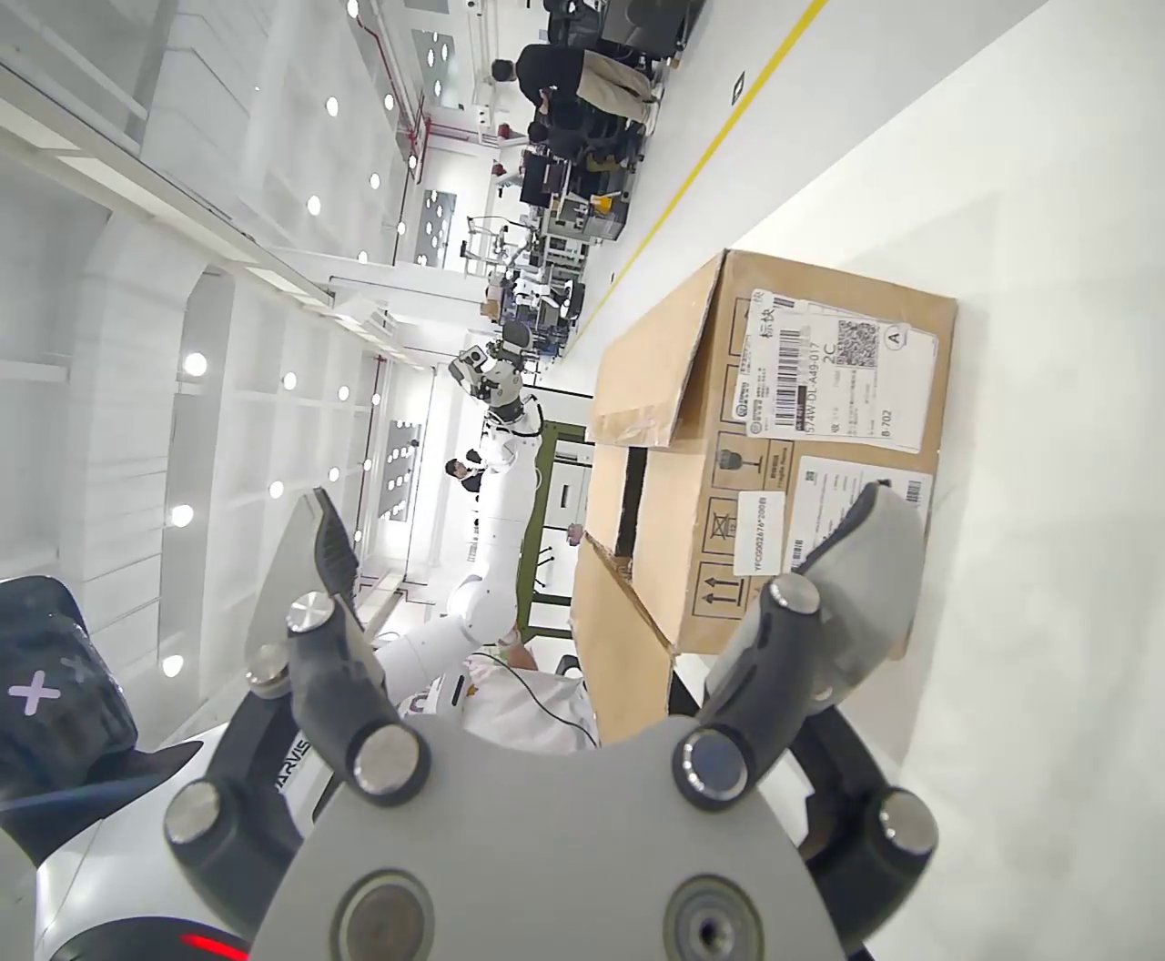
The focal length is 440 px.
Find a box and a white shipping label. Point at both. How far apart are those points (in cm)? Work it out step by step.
Box: pixel (702, 505), depth ~ 25.0 cm
White shipping label: pixel (823, 371), depth ~ 25.5 cm
Offset across the image ~ 11.0 cm
Depth offset = 25.5 - 25.0 = 0.5 cm
Distance = sqrt(offset across the image**2 + depth offset**2) = sqrt(11.0**2 + 0.5**2) = 11.0 cm
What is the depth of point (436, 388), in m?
7.308
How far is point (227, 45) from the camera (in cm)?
371.5
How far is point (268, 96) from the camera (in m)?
4.310
